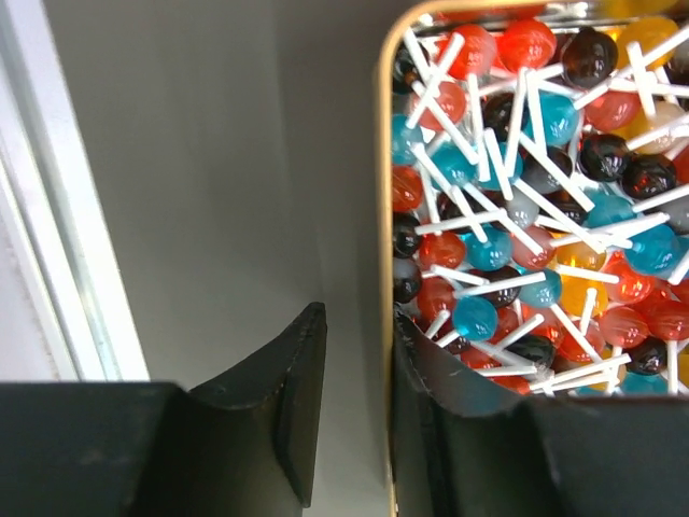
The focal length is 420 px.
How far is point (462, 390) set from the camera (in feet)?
0.243

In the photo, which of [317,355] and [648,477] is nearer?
[648,477]

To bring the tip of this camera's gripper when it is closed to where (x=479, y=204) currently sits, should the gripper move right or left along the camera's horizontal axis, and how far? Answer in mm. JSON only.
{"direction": "right", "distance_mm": 38}

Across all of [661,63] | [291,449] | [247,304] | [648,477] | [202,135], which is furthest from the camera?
[247,304]

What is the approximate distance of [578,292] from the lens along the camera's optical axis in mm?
138

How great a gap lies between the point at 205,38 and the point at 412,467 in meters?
0.132

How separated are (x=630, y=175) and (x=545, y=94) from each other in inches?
1.44

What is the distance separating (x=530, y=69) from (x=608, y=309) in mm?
84

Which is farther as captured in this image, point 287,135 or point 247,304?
point 247,304

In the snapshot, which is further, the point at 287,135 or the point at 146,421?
the point at 287,135

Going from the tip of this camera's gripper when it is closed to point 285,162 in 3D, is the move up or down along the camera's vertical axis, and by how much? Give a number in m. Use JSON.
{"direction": "up", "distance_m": 0.052}

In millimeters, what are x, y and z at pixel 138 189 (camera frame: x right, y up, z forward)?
(-75, 25, 148)

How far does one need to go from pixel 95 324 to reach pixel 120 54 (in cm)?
13.9

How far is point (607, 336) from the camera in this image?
0.142m

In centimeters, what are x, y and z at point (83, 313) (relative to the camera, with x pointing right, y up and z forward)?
(-13.5, -2.8, 21.1)

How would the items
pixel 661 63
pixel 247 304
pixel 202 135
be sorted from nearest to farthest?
pixel 661 63 → pixel 202 135 → pixel 247 304

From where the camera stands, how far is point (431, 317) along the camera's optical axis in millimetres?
143

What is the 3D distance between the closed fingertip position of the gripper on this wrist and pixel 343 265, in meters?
0.018

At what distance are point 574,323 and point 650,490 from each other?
12.6 centimetres

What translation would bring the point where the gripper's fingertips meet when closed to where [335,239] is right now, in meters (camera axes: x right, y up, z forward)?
(-0.006, 0.026, 0.001)

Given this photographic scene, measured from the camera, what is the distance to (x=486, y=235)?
0.427ft

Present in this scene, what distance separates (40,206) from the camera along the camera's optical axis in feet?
0.616

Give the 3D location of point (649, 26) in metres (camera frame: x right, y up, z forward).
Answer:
(0.079, 0.062, 0.110)

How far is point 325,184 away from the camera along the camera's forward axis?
0.144 metres

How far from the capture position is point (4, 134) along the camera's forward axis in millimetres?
173

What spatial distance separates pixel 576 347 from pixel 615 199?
0.167ft

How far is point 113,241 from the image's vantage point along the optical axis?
0.155m
